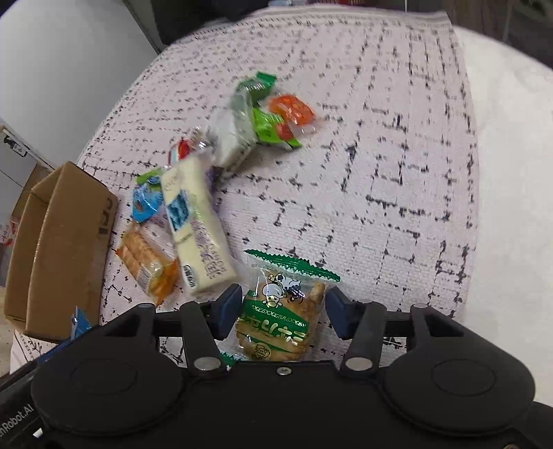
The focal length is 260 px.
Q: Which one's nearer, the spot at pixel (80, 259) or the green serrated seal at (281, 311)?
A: The green serrated seal at (281, 311) is closer.
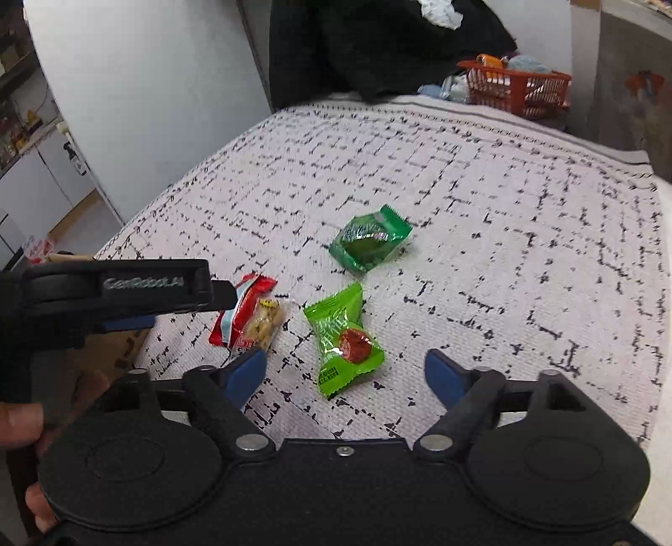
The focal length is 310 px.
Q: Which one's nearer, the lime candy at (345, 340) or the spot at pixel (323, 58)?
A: The lime candy at (345, 340) is closer.
